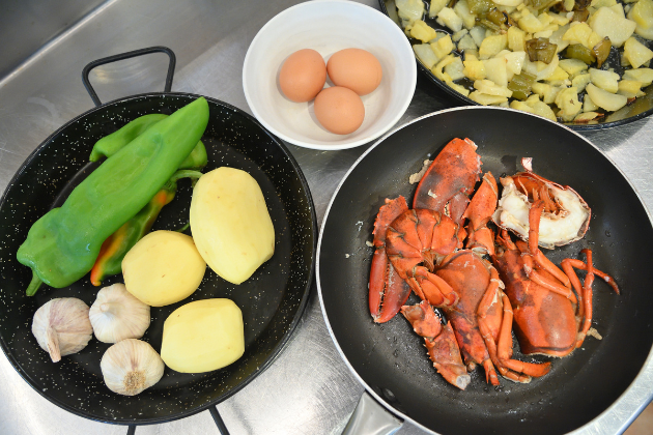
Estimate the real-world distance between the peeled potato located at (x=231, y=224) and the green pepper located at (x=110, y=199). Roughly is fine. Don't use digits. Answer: one hundred nineteen millimetres
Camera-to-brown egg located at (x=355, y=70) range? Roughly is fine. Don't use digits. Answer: five hundred two millimetres
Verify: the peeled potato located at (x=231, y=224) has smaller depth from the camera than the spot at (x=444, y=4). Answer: yes
